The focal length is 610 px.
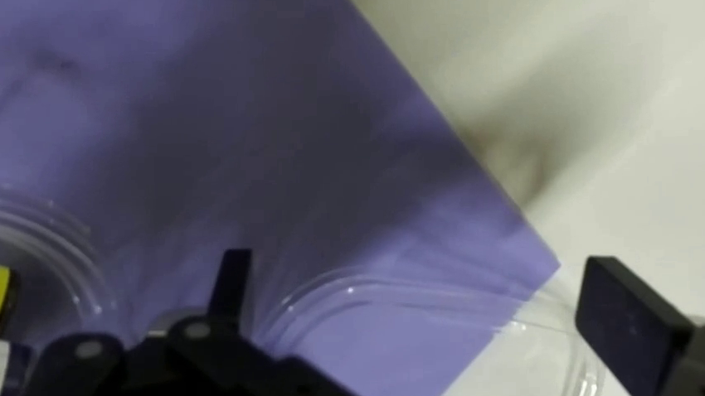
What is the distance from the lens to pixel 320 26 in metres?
0.176

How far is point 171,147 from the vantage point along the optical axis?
0.545 ft

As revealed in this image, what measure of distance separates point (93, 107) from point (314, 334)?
0.311 feet

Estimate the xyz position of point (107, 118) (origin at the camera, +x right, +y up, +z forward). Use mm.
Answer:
(-66, 21, 158)

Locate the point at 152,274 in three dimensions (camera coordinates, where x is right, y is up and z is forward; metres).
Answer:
(-0.057, -0.022, 0.170)

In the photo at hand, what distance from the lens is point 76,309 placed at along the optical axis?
163 mm

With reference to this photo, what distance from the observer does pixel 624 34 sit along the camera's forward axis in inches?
8.50

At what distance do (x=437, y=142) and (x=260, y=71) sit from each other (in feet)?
0.201

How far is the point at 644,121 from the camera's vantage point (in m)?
0.226

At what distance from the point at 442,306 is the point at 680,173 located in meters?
0.106

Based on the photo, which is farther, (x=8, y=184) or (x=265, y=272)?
(x=265, y=272)

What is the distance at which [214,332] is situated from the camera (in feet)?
0.370

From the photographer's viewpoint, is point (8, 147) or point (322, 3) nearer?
point (8, 147)

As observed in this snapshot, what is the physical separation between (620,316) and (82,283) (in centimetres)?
13.7

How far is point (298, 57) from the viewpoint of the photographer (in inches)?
6.89

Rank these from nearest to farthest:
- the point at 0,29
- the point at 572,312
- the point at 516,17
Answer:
the point at 0,29 → the point at 516,17 → the point at 572,312

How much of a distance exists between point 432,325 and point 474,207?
42 mm

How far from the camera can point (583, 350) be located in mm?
235

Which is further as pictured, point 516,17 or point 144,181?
point 516,17

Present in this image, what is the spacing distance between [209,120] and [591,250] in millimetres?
145

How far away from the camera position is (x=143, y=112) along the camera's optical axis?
162 mm

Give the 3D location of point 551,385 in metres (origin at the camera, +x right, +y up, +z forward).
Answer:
(0.074, -0.070, 0.232)

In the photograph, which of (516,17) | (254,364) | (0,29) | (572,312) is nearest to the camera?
(254,364)
